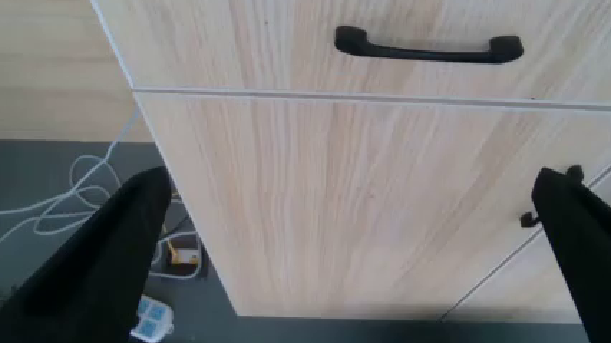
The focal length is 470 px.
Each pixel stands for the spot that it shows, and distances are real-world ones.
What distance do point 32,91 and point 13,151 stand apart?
209 mm

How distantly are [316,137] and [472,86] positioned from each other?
139 mm

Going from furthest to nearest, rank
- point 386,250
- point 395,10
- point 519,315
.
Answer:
1. point 519,315
2. point 386,250
3. point 395,10

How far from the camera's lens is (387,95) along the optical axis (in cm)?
38.3

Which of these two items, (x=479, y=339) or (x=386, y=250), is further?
(x=479, y=339)

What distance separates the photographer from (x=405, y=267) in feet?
2.34

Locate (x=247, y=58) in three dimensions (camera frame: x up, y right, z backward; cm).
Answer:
(8.2, -4.1, -35.1)

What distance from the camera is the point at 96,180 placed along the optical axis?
114.0 cm

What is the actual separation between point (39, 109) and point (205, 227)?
0.73m

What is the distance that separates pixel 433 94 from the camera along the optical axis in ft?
1.25

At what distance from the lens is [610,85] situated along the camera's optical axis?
0.37m

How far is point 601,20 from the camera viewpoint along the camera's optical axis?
0.31 m

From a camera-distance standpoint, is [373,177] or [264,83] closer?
[264,83]

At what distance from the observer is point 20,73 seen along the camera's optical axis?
1.02 metres

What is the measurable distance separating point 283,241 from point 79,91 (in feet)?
2.21

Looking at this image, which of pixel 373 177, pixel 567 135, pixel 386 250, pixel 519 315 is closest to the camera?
pixel 567 135

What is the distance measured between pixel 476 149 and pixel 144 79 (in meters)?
0.30

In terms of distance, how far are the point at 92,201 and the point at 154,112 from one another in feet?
2.66

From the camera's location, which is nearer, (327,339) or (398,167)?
(398,167)

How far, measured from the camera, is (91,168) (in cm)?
115.7

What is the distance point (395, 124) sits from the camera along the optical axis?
0.41m

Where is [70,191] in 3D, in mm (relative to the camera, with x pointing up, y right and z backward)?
(-47, -542, -1124)

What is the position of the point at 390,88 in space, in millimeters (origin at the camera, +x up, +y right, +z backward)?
(65, 68, -375)
